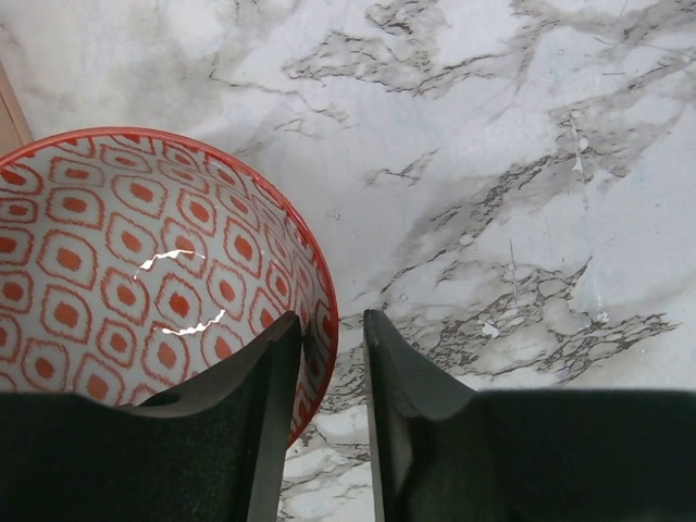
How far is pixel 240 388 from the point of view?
0.081 meters

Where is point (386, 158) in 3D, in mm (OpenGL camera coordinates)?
(15, 49, -191)

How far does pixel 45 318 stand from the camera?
0.487ft

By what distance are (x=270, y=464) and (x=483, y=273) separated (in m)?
0.143

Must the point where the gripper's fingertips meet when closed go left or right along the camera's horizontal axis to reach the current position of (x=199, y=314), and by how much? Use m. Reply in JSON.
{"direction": "left", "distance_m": 0.054}

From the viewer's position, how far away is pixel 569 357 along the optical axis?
212 mm

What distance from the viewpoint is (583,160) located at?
0.191 meters

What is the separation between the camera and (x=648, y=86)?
185 mm

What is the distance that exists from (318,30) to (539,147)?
0.110 m

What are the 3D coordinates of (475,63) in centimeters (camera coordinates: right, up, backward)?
(5.3, 8.8, -18.2)

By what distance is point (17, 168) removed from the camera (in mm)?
123

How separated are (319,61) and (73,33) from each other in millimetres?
105

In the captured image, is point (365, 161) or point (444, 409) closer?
point (444, 409)

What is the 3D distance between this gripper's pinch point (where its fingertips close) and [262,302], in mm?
35

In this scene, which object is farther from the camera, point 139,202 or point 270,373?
point 139,202

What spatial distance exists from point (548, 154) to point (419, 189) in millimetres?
60

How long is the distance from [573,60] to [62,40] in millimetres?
219

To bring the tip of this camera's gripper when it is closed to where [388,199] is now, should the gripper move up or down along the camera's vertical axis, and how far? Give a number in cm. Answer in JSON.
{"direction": "up", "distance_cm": 4.9}

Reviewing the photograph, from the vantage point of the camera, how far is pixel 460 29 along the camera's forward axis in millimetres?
180

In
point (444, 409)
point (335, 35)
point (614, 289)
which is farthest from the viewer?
point (614, 289)

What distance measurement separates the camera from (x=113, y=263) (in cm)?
15.7

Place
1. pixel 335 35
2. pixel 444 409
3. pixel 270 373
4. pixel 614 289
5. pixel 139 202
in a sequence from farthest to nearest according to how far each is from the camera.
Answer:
1. pixel 614 289
2. pixel 335 35
3. pixel 139 202
4. pixel 270 373
5. pixel 444 409

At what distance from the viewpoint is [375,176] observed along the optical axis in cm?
19.3

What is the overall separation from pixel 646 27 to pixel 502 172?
83 mm

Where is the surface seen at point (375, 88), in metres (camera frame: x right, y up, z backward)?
(0.010, 0.077, -0.185)

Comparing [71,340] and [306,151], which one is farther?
[306,151]

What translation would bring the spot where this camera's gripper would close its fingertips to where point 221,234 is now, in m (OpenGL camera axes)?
(-0.043, 0.031, -0.014)
